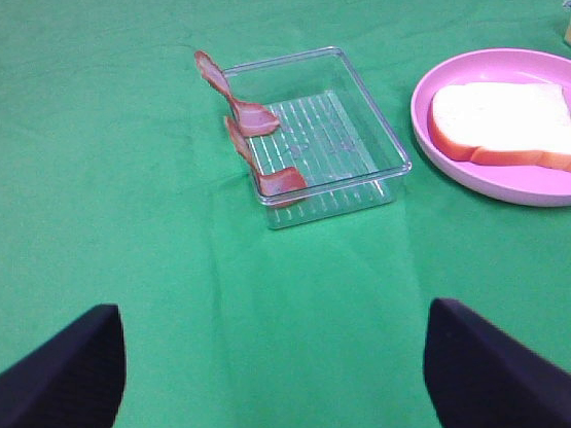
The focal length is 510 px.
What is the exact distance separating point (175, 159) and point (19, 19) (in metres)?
0.383

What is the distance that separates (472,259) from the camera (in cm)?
42.3

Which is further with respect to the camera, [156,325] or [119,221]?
[119,221]

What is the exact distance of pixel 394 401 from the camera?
35.3 centimetres

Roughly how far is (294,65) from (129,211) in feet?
0.757

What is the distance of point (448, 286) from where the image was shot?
408 millimetres

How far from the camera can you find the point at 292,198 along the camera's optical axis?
413 mm

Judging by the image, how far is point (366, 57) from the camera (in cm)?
60.9

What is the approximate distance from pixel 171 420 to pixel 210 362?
0.151 feet

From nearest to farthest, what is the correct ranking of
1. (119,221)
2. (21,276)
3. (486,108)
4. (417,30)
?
(21,276)
(119,221)
(486,108)
(417,30)

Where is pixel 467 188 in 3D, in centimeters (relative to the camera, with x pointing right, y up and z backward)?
(16.7, 2.3, -47.1)

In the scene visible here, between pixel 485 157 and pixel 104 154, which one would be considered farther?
pixel 104 154

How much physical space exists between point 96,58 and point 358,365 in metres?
0.491

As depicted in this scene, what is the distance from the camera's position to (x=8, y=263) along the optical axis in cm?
43.5

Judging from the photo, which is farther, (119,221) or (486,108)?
(486,108)

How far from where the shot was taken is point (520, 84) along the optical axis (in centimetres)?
51.8

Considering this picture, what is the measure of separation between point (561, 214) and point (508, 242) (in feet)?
0.193

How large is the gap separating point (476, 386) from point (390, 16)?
64.5cm

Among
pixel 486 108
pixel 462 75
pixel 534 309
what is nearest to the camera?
pixel 534 309

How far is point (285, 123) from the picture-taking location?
1.760ft

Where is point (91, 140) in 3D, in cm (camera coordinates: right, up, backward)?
(-20.5, 7.8, -53.2)

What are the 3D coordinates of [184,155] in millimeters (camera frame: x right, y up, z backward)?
(-103, 59, -512)

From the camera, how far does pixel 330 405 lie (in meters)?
0.352
